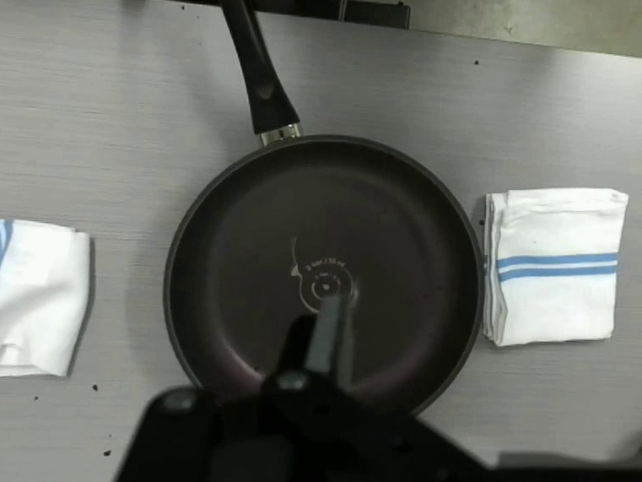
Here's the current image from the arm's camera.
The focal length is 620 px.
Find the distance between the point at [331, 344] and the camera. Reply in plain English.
About 13.1 centimetres.
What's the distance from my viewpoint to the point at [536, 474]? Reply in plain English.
9.0 centimetres, roughly.
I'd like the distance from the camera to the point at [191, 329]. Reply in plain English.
Estimated at 60.1 centimetres.
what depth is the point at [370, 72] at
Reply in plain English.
The camera is 61.9 centimetres from the point at [370, 72].
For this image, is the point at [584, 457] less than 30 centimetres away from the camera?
no
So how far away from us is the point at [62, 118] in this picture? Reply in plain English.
About 62.6 centimetres.
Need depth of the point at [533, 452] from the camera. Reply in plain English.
The depth is 68.1 centimetres.
